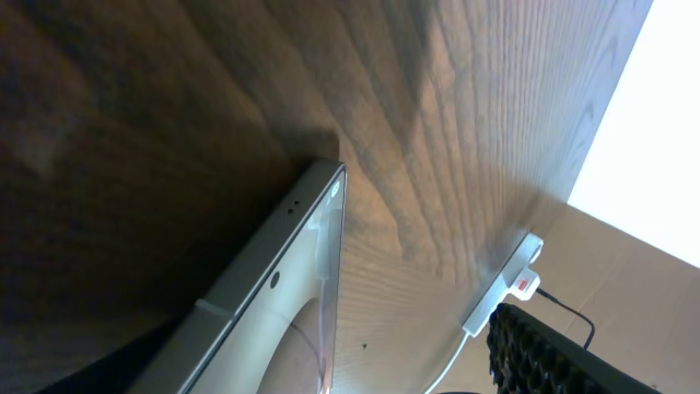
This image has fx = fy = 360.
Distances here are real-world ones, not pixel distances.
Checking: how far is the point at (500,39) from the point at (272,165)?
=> 11.2 cm.
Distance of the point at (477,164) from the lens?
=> 20.6 cm.
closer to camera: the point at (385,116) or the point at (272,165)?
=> The point at (272,165).
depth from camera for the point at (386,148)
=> 12.1 cm.
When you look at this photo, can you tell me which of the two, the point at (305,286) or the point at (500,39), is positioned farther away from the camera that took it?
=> The point at (500,39).
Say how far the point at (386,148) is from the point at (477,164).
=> 10.5 cm.
